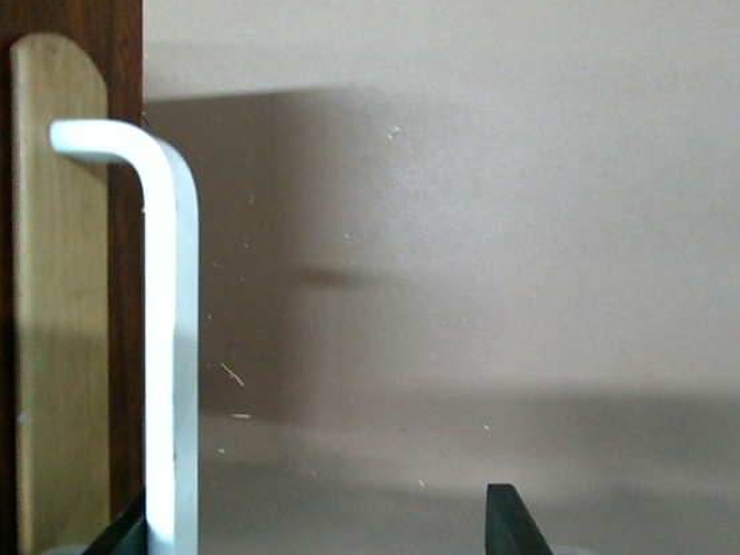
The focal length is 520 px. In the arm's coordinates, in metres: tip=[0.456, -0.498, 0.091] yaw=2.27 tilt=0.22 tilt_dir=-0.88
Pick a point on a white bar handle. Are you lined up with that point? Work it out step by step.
White bar handle: pixel (100, 141)
Where the gripper would land: (391, 408)
Error right in the image ~ -0.044 m
Error up in the image ~ 0.105 m
Image right, in the arm's axes = (cos(yaw), sin(yaw)) = (cos(2.27), sin(2.27)) = (-0.644, 0.765)
Image up, in the arm's axes = (-sin(yaw), cos(yaw)) = (-0.765, -0.644)
Move = error right * image right + error up * image up = -0.044 * (-0.644, 0.765) + 0.105 * (-0.765, -0.644) = (-0.052, -0.101) m
New position = tip + move = (0.456, -0.498) + (-0.052, -0.101) = (0.404, -0.599) m
Length of the move = sqrt((-0.052)**2 + (-0.101)**2) = 0.114 m
Lined up (within 0.02 m)? 0.114 >= 0.02, so no
